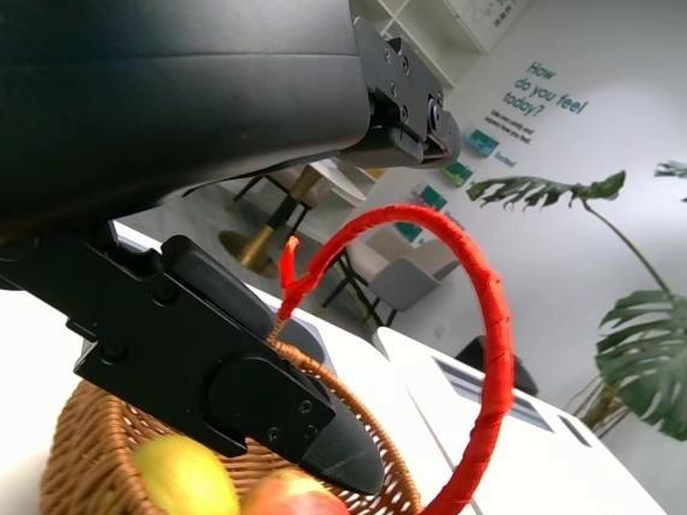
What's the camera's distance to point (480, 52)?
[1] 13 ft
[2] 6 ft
1
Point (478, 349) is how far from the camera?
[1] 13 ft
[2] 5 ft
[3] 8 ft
3
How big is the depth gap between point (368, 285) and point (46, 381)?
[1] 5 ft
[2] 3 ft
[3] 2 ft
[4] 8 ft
4
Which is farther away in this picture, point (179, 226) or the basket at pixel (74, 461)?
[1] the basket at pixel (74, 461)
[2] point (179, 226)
2
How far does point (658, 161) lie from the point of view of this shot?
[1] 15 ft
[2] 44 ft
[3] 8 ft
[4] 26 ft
3
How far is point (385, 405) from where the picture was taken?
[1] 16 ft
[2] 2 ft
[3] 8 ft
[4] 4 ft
2
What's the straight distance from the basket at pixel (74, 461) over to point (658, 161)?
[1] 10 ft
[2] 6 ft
1
